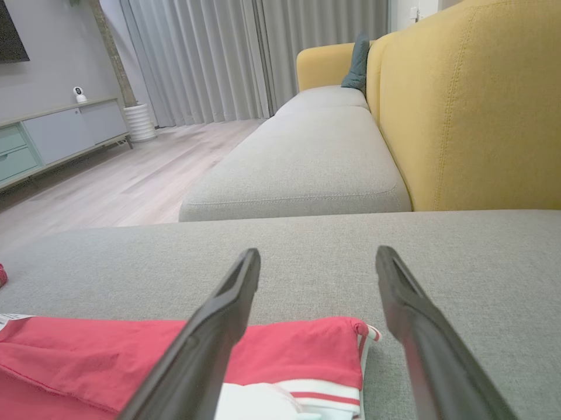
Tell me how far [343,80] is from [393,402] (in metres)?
2.517

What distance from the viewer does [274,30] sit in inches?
134.37

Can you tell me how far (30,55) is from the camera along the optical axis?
8.561 feet

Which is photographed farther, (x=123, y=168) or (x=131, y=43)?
(x=131, y=43)

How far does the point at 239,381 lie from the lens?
21.7 centimetres

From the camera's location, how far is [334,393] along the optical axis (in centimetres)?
18.5

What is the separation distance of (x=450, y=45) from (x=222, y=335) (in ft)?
1.889

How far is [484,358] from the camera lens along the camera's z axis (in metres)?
0.202

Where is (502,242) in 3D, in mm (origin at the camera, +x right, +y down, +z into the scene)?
(277, 39, 327)

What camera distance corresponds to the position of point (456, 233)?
14.24 inches

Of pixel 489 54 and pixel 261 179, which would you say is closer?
pixel 489 54

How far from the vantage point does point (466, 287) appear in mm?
268

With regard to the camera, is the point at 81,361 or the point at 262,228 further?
the point at 262,228

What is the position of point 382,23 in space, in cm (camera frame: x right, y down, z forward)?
(110.6, -202.5, 313.6)

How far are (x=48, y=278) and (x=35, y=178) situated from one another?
2.762 meters

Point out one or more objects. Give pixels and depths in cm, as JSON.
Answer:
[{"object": "yellow backrest", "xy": [494, 105], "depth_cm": 43.6}, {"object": "grey sofa seat", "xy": [301, 169], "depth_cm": 72.9}]

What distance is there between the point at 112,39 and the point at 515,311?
3999 mm

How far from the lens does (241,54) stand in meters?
3.579
